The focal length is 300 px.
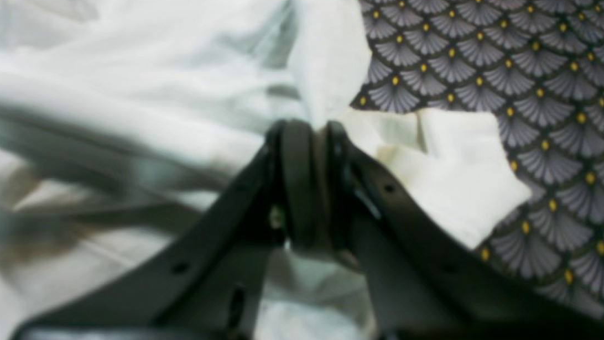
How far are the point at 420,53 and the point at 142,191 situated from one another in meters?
0.196

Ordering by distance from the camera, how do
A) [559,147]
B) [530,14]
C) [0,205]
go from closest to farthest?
[0,205] < [559,147] < [530,14]

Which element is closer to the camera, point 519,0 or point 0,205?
point 0,205

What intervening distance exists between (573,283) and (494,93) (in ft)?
0.394

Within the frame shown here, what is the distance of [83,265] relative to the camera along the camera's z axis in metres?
0.151

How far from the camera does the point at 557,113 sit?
0.186m

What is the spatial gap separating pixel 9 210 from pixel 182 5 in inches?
5.74

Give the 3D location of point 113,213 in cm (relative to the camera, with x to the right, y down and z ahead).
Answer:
(-9.4, 2.2, 15.7)

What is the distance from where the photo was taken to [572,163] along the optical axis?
173mm

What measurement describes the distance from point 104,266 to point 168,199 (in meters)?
0.043

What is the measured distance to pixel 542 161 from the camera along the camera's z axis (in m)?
0.175

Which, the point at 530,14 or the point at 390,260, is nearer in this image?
the point at 390,260

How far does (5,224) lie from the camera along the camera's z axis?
0.154m

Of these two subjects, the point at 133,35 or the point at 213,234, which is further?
the point at 133,35

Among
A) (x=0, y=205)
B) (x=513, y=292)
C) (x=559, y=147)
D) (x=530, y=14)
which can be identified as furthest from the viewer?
(x=530, y=14)

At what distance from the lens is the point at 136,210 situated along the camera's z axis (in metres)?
0.157

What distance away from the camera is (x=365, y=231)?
0.274ft

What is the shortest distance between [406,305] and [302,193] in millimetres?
44

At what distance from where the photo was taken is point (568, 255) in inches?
6.07

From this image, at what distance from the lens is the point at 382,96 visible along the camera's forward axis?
0.198 metres

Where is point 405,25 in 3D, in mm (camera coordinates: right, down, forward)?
(78, -109, 221)

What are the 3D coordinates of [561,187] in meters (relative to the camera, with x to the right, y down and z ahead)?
(0.151, 0.010, 0.168)

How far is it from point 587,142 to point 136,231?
0.867ft
